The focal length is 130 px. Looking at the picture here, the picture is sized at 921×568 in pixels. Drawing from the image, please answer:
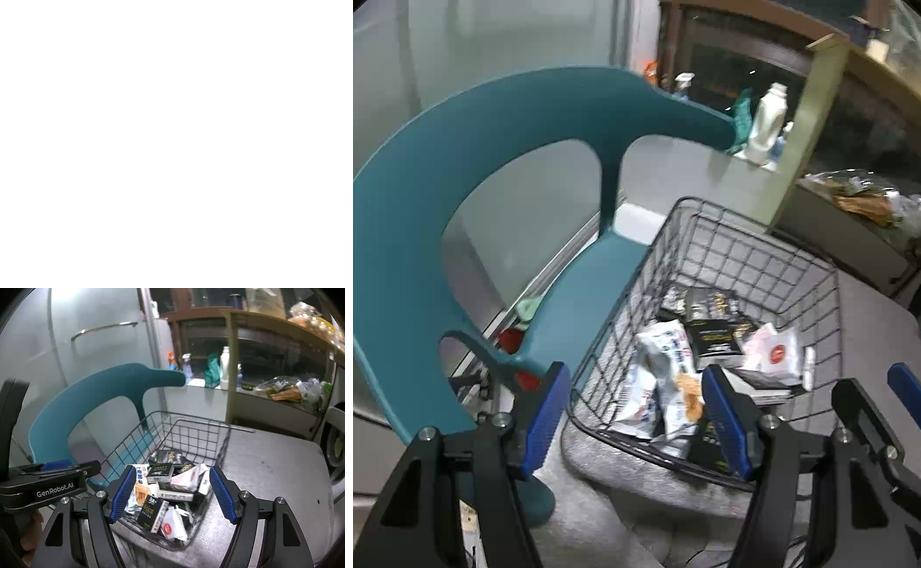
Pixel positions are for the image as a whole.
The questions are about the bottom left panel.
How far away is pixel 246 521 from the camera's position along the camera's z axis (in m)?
0.049

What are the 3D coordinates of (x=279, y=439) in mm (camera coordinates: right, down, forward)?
(359, 25, 333)

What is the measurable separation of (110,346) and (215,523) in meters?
0.809

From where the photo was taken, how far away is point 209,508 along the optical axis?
23.1 centimetres

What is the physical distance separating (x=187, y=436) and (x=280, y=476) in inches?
11.32

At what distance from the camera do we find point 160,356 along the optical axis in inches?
33.08

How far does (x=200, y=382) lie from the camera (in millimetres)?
915

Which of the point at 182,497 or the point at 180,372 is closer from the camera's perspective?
the point at 182,497

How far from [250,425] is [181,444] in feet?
2.244

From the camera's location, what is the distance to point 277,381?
0.641 metres

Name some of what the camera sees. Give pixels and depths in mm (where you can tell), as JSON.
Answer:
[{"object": "grey table", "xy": [269, 470], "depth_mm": 262}, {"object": "black wire basket", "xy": [224, 443]}, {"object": "teal chair", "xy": [86, 395], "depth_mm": 309}]

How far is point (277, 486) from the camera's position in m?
0.223

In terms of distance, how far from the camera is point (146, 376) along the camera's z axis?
405mm

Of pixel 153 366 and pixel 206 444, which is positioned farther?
pixel 153 366

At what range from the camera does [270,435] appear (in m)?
0.352

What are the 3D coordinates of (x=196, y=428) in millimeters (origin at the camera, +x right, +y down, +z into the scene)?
(81, -9, 419)

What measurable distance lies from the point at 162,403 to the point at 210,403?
0.404m

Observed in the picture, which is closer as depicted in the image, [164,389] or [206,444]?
[206,444]
